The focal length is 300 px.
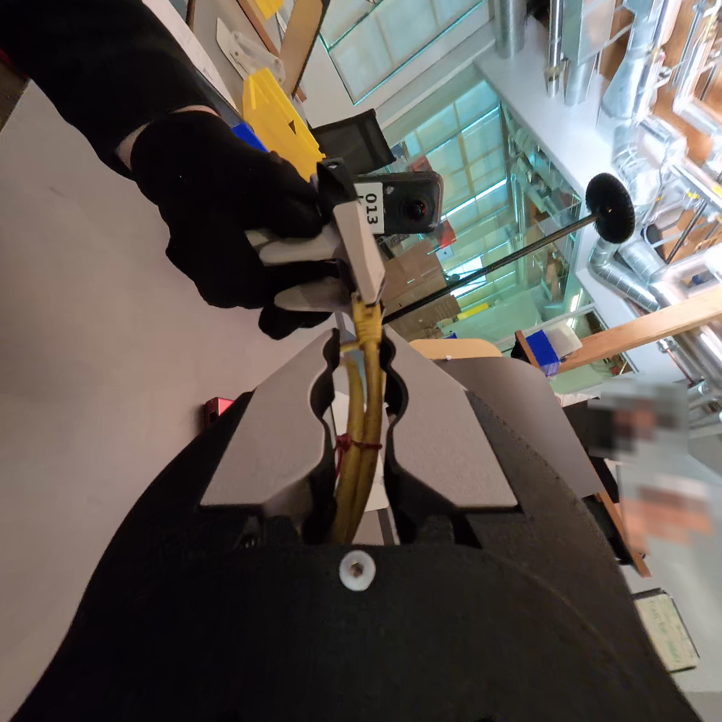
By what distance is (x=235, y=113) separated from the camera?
2.131 feet

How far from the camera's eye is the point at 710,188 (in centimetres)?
222.6

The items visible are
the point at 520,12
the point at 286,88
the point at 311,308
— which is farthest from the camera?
the point at 520,12

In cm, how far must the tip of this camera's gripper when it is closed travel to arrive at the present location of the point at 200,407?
26.1

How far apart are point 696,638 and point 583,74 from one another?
18.697 ft

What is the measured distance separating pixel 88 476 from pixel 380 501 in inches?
18.98

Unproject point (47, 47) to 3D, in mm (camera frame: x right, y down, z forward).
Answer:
(-190, -190, 184)

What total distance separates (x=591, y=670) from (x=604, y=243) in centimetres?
409.5

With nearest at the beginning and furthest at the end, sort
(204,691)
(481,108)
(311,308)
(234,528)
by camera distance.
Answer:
(204,691) < (234,528) < (311,308) < (481,108)

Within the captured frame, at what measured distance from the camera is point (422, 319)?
4.354 meters

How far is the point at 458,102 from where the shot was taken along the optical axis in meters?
4.498

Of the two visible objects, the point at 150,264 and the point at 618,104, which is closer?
the point at 150,264

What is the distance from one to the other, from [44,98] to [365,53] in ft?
18.089

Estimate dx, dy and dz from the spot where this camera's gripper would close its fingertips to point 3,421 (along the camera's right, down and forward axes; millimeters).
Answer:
(-236, 55, 47)

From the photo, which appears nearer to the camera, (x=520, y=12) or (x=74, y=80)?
(x=74, y=80)

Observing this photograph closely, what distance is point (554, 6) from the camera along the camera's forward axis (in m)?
2.726

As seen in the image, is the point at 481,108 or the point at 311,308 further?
the point at 481,108

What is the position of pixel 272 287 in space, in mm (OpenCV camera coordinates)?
(-57, -48, 197)

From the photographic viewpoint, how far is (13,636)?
0.170 m

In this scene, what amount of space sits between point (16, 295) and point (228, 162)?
0.661 feet

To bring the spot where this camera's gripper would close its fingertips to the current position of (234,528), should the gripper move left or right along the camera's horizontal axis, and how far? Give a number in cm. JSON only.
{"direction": "left", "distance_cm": 2.5}

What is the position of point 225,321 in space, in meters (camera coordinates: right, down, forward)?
(-0.188, -0.054, 0.419)

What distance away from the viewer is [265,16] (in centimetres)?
141.4

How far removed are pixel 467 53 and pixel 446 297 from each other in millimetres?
3342

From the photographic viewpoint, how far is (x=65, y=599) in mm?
192

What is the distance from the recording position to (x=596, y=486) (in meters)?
0.602

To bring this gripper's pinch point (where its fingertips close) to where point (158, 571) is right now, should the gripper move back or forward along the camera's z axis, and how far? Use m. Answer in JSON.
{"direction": "back", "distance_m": 0.100}
